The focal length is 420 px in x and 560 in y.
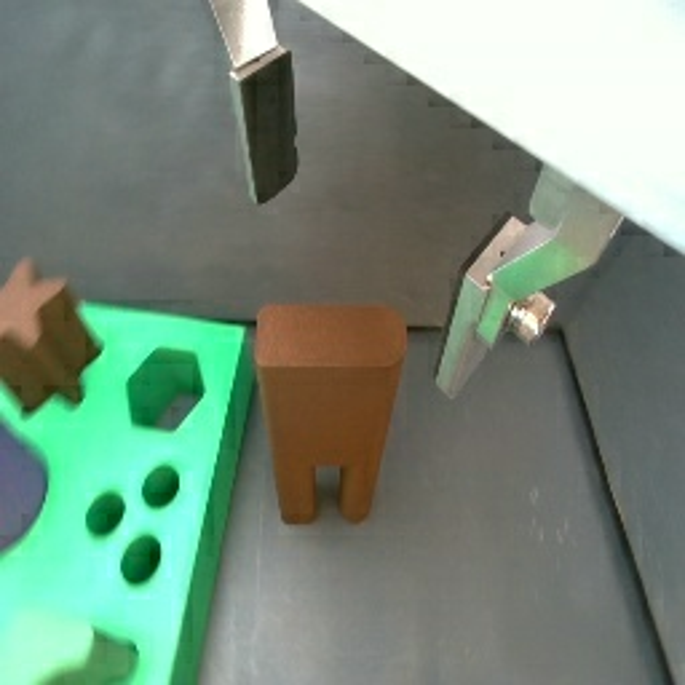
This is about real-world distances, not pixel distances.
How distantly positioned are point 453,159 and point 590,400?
178mm

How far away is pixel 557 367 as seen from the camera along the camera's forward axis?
35.2cm

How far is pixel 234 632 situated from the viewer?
257mm

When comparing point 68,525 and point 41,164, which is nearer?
point 68,525

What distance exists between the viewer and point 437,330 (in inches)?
14.39

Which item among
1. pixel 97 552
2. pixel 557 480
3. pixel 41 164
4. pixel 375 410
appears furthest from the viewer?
pixel 41 164

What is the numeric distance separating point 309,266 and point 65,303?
0.174m

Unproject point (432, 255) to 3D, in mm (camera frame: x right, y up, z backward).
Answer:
(81, 54, -347)

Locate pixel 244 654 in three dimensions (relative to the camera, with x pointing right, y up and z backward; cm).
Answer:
(-5.5, -14.3, -25.2)

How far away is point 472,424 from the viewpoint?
32.6 cm

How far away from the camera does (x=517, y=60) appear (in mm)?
70

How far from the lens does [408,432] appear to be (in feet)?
1.055

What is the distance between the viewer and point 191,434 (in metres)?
0.261

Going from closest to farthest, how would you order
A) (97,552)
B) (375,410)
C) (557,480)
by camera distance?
(375,410) → (97,552) → (557,480)

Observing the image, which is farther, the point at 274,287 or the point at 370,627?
the point at 274,287

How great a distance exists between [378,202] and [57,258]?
10.51 inches

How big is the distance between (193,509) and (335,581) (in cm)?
9.9

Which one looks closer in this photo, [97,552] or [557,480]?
[97,552]

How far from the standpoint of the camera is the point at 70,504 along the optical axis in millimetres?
239

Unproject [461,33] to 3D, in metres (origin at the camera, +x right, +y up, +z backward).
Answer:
(0.023, 0.041, -0.074)

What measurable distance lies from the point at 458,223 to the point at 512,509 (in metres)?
0.171

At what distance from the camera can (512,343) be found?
362 mm

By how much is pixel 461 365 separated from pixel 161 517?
0.625ft
